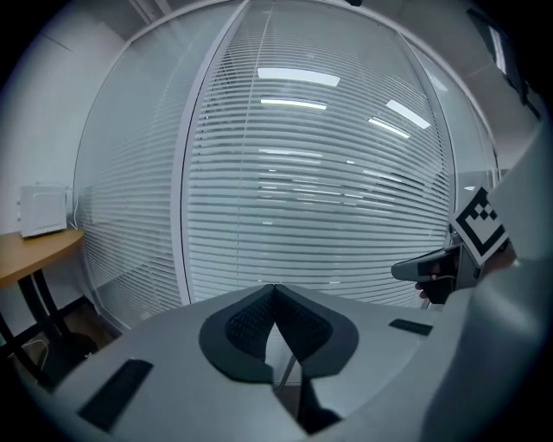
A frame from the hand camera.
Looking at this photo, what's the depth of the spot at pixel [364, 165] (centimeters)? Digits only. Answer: 29.2
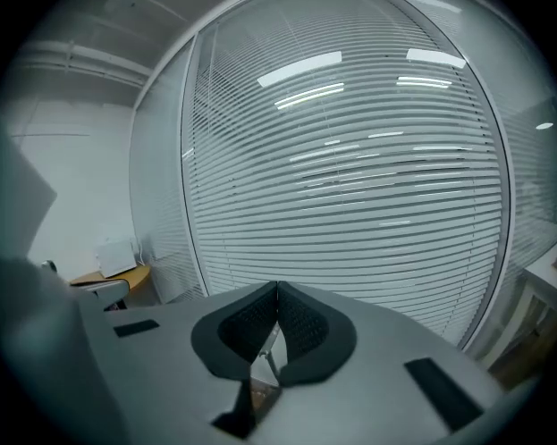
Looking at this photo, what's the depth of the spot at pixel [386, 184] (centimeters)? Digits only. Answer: 21.0
